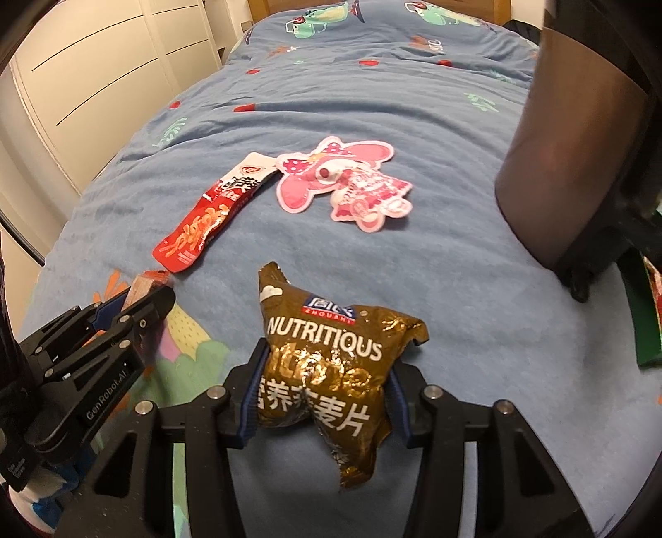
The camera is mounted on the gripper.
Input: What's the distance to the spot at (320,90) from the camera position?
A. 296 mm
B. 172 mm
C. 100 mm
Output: A
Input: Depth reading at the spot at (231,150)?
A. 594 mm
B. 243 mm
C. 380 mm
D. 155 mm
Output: B
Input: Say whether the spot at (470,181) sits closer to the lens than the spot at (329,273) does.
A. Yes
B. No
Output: B
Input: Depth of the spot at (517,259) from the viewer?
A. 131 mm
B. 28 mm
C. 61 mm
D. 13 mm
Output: A
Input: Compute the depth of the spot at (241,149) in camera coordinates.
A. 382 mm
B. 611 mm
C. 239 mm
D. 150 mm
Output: C
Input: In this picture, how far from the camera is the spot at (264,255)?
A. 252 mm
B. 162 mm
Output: B
